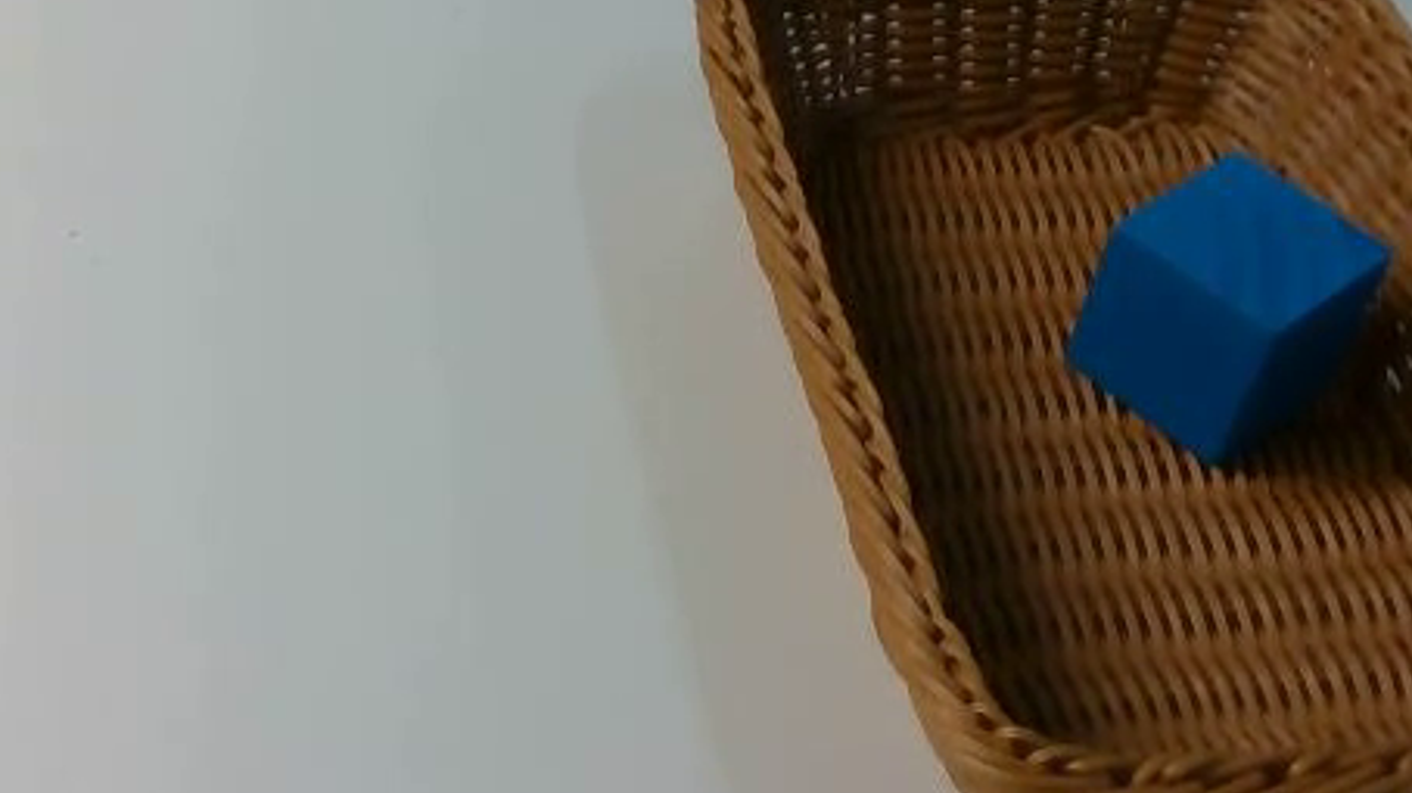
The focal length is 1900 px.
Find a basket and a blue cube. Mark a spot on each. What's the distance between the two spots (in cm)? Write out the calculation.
Basket: pixel (810, 365), depth ~ 45.5 cm
Blue cube: pixel (1230, 306), depth ~ 46.7 cm
Gap across the image ~ 10.4 cm
Depth gap = 46.7 - 45.5 = 1.2 cm
Distance = sqrt(gap across the image**2 + depth gap**2) = sqrt(10.4**2 + 1.2**2) = 10.5 cm
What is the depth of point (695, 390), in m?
0.531
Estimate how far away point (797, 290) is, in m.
0.470
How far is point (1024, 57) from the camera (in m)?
0.581
